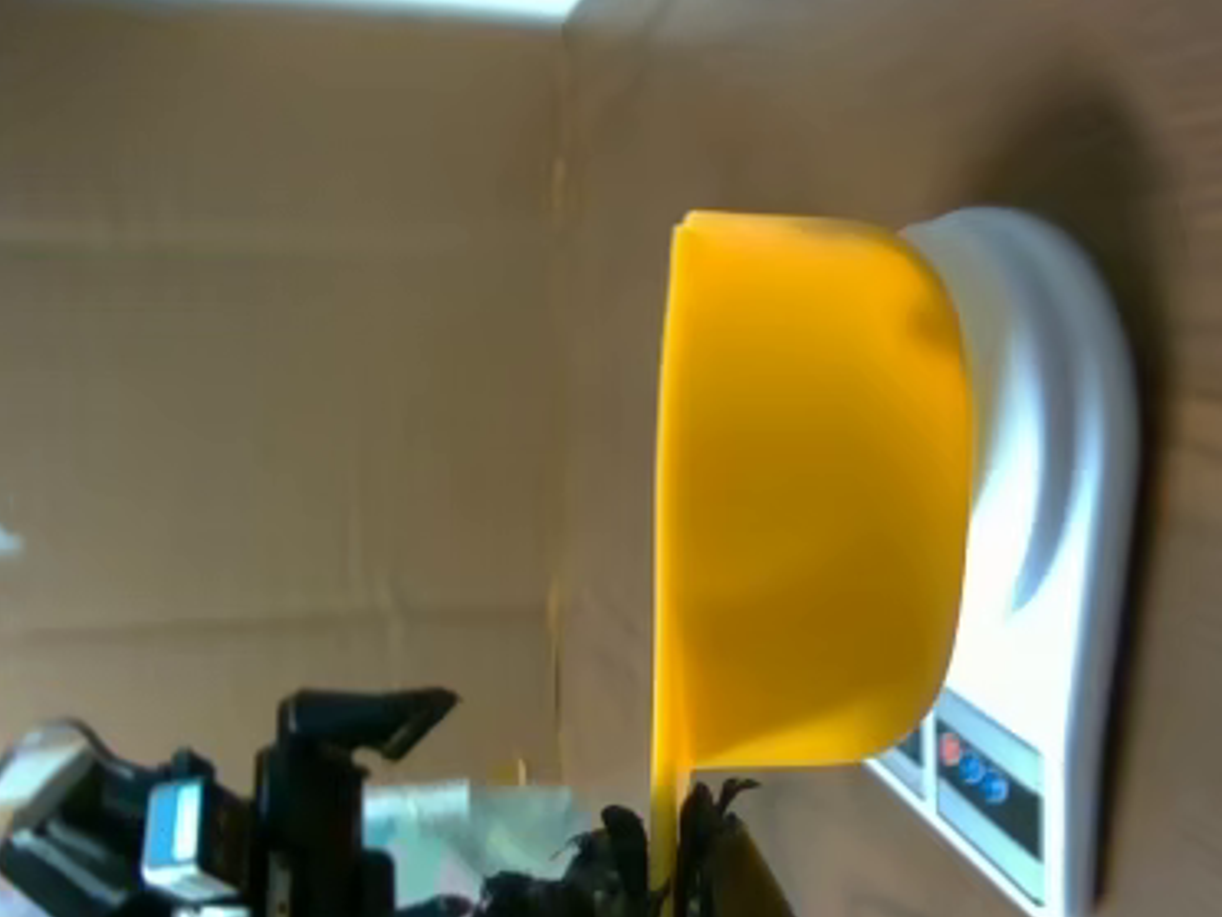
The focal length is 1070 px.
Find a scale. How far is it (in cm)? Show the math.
Position in the image: (996, 767)
Edges: (988, 875), (1028, 219)
Size in pixels = sqrt((1028 - 988)^2 + (875 - 219)^2) = 657 px
Real size ≈ 21.5 cm
Depth = focal length * real size / size in pixels = 1070 * 21.5 / 657 = 35.0 cm
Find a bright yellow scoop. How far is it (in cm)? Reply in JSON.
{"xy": [845, 465], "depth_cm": 10.3}
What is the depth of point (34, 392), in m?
1.01
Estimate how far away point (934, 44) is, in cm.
40.3
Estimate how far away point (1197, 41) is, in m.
0.28
